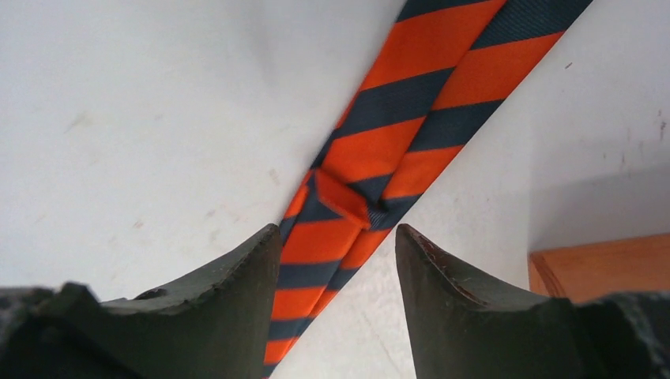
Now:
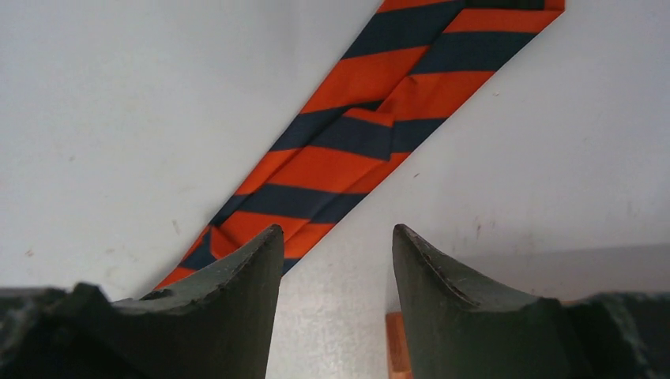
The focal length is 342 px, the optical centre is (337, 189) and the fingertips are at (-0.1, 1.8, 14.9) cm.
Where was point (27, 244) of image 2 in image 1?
[135, 214]
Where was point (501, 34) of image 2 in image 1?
out of view
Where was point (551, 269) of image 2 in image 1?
out of view
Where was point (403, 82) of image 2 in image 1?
out of view
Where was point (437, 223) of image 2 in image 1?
[601, 128]
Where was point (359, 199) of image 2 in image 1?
[491, 108]
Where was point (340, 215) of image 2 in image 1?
[468, 134]
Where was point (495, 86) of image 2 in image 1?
out of view
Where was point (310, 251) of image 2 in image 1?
[433, 184]
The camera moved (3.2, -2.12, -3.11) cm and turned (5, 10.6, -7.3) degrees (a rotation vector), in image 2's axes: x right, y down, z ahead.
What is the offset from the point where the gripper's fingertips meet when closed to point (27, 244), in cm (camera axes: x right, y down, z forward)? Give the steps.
In image 1: (135, 214)
Lens distortion: small
With the camera's turn undone = (135, 214) rotated by (-5, -10.6, 7.3) degrees = (32, 216)
Parallax in y = 216 - 244 = -28 px
Pixels from centre = 216 - 189 = 27 px
Depth = (focal length · move down - pixels from centre · move ahead) / parallax = (342 · (-2.12) - 27 · (-3.11)) / (-28) = (-725.04 - (-83.97)) / (-28) = -641.07 / (-28) = 22.9 cm
Right of the camera ≈ -21.2 cm
Down from the camera ≈ 3.7 cm
From the fingertips = (right, down, depth) - fingertips = (-21.2, 3.7, 22.9) - (-0.1, 1.8, 14.9) = (-21.1, 1.9, 8.0) cm
Between the fingers? no
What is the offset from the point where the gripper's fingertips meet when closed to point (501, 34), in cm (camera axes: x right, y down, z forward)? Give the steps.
In image 1: out of view, so can't triangulate
Depth ≈ 16.6 cm
Right of the camera ≈ 8.0 cm
Down from the camera ≈ -7.7 cm
From the fingertips = (right, down, depth) - fingertips = (8.0, -7.7, 16.6) - (-0.1, 1.8, 14.9) = (8.1, -9.5, 1.7) cm
Between the fingers? no
